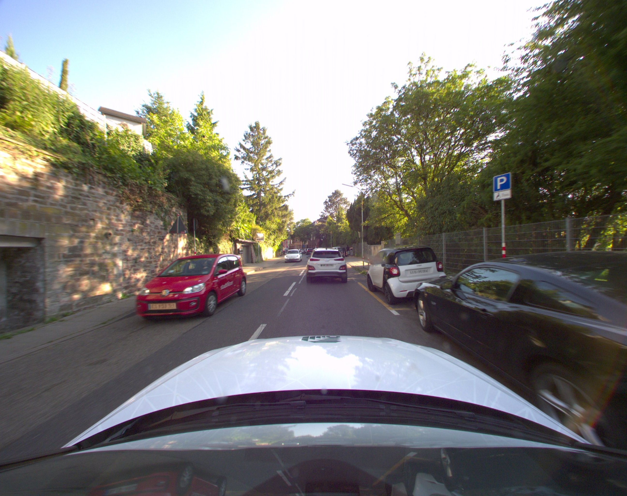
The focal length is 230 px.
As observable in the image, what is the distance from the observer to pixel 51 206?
5.54 m

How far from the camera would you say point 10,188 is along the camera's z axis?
476 centimetres

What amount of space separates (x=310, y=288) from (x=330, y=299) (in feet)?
7.12

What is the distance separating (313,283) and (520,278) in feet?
27.0

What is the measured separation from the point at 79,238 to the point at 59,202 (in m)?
0.95

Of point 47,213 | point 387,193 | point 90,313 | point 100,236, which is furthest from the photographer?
point 387,193

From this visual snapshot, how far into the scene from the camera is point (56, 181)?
5.63 meters

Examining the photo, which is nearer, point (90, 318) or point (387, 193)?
point (90, 318)

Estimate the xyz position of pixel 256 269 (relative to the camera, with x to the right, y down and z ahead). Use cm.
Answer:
(-471, 175, 1795)

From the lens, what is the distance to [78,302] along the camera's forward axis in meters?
6.10

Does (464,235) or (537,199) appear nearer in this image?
(537,199)

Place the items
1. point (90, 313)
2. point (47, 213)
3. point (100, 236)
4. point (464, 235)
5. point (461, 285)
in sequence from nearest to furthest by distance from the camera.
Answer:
point (461, 285)
point (47, 213)
point (90, 313)
point (100, 236)
point (464, 235)

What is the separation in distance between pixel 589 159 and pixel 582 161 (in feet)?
3.34

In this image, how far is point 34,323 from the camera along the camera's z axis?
5.51 m

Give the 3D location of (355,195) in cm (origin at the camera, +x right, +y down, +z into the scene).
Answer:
(298, -399, 1864)

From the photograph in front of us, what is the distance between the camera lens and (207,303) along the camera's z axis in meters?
5.63

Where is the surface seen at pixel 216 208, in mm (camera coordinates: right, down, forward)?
(-5532, -2044, 12819)

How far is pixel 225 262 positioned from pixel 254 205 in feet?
100

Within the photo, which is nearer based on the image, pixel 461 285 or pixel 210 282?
pixel 461 285

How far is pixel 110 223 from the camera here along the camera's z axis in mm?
7099

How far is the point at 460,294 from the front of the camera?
10.3ft

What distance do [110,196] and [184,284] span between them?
4176mm

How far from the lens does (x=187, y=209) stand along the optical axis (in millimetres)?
11593
